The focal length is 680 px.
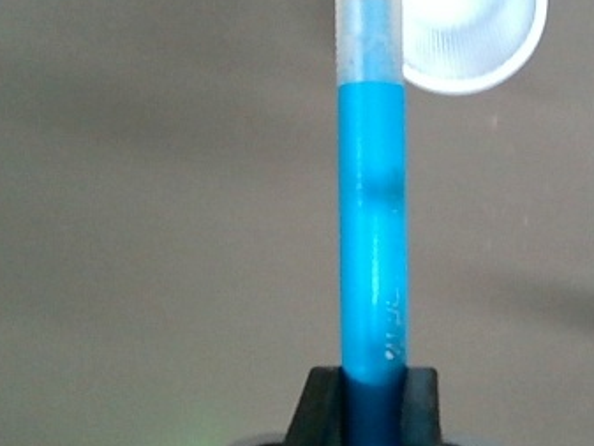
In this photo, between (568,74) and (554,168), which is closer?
(568,74)

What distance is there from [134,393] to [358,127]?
0.541 meters

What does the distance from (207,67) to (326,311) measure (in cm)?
21.8

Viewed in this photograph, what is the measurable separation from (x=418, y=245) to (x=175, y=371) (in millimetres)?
245

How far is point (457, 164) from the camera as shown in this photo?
47.8cm

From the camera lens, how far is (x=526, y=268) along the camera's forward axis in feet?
1.692

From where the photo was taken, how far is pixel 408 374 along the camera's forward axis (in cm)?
15.6

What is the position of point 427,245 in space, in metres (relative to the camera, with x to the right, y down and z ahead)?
(0.101, 0.018, 0.517)

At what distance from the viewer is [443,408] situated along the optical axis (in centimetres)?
60.3

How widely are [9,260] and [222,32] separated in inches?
10.33

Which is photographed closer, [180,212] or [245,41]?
[245,41]

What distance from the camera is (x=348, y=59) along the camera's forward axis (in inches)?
5.91

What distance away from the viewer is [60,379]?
2.100ft

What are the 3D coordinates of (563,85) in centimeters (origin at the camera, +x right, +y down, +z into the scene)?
(17.9, -9.3, 43.6)

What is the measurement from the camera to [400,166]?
15.1 centimetres

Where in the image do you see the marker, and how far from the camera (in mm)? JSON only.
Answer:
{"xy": [367, 230], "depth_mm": 150}

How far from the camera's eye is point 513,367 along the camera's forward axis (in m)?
0.570

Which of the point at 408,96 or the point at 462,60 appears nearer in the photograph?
the point at 462,60
